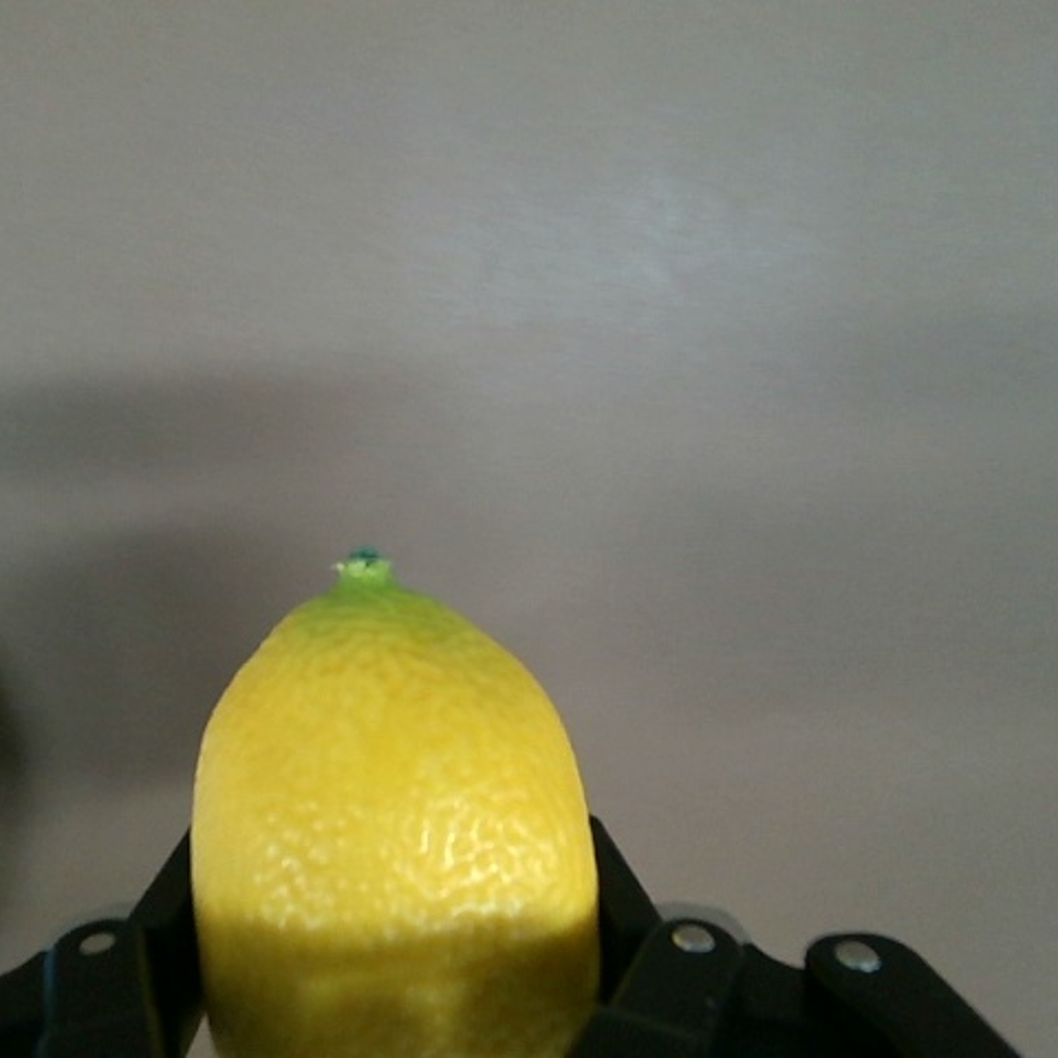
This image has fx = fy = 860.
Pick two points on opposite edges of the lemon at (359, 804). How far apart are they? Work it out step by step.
Real size ~ 5.7 cm
Edge pixels: (195, 804), (585, 804)
Apparent size = 585 - 195 = 390 px
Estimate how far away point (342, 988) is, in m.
0.103
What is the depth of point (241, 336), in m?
0.265
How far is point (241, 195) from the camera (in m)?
0.256
